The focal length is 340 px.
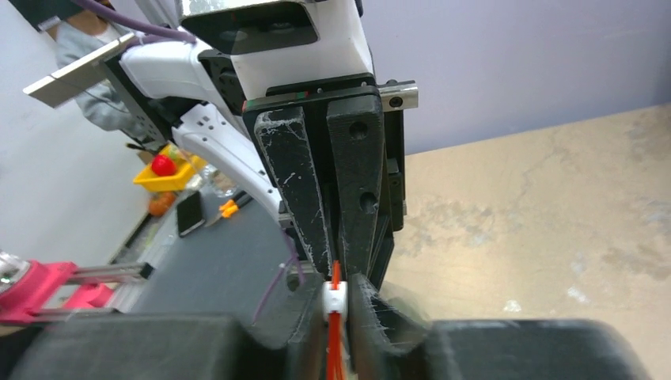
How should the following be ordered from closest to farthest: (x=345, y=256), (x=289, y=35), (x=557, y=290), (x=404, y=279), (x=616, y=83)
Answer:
(x=289, y=35)
(x=345, y=256)
(x=557, y=290)
(x=404, y=279)
(x=616, y=83)

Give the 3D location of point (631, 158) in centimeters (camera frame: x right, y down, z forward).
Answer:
(41.5, -5.1, 48.6)

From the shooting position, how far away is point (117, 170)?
2.50 m

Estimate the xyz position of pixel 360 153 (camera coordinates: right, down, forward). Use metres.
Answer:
(0.008, -0.017, 0.143)

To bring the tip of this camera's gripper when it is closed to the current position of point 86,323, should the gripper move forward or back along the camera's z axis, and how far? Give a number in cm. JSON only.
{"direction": "back", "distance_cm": 11.2}

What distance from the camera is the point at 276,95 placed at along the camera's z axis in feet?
0.50

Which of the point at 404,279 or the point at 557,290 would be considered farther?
the point at 404,279

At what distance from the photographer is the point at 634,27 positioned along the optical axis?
1.609 ft

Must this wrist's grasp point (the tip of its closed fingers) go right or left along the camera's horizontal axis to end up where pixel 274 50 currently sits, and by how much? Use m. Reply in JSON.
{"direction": "left", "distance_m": 0.025}

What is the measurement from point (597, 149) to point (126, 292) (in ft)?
3.01

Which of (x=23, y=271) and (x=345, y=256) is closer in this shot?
(x=345, y=256)

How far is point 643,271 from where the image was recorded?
37.6 cm

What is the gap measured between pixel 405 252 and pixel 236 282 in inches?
12.07

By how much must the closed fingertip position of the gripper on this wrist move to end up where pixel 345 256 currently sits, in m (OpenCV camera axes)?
(0.004, -0.008, 0.011)

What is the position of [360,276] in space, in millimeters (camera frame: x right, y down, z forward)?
(8, 37, 154)

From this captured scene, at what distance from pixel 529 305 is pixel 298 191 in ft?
1.21

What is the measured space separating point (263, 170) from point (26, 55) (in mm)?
2583

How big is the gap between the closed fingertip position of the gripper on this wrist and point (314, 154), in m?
0.05

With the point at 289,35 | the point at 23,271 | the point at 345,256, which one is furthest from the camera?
the point at 23,271

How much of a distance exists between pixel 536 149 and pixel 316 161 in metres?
0.54

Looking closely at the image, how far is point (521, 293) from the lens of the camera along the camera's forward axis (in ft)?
1.36

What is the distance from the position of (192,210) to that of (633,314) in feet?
2.78

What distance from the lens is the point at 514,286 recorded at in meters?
0.42

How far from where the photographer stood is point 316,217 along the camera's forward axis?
0.512 feet

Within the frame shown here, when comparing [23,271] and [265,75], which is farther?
[23,271]

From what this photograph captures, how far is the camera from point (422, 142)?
0.70 meters

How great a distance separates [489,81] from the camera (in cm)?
58.9
